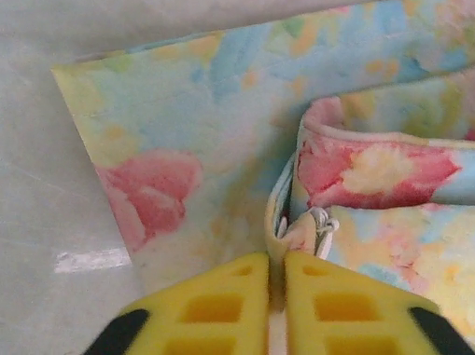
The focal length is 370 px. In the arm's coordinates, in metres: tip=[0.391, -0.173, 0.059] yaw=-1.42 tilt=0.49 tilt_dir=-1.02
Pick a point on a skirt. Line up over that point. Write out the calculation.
Skirt: at (214, 95)
Where the gripper would land: (231, 213)
Gap right in the picture: about -0.005 m
Gap up in the picture: about 0.040 m
Picture right, in the arm's axes = (cos(yaw), sin(yaw)) = (cos(-1.42), sin(-1.42)) = (0.150, -0.989)
Picture up, in the arm's axes = (-sin(yaw), cos(yaw)) = (0.989, 0.150)
Move = gap right * picture right + gap up * picture up = -0.005 * (0.150, -0.989) + 0.040 * (0.989, 0.150) = (0.039, 0.011) m
New position = tip + move = (0.391, -0.173) + (0.039, 0.011) = (0.430, -0.162) m
Length of the move = sqrt(0.039^2 + 0.011^2) = 0.041 m
Lined up before the move (within 0.02 m)? 0.041 >= 0.02, so no
